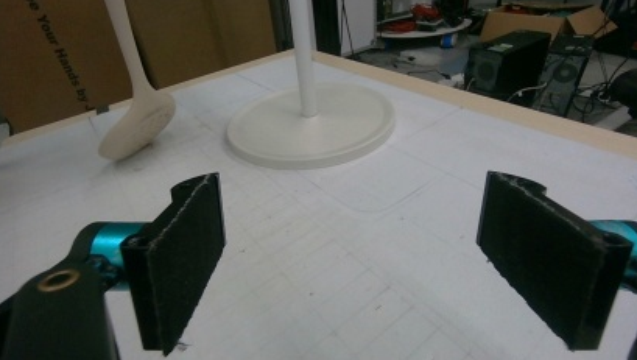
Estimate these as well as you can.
Am I right that the cardboard box at (56, 45) is closer to the camera than the point at (231, 150), or not? True or false?
Answer: False
Estimate the camera's range to the spoon at (137, 122). Give it in millimetres. Tell me briefly.
Answer: 375 millimetres from the camera.
Depth check: is the point at (520, 218) in front of the point at (505, 97) from the camera's point of view? True or false?
Answer: True
Can you estimate how far the spoon at (137, 122) is from the cardboard box at (56, 45)? Give it in millimetres. Tell me briefly.
Answer: Estimated: 1384 millimetres.
